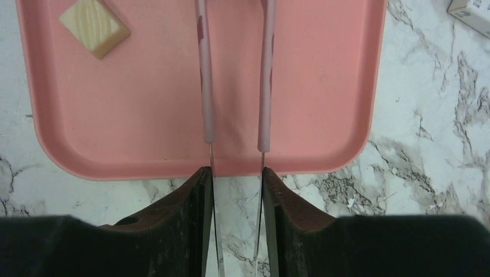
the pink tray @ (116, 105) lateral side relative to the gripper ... left
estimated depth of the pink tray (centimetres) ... 16.1
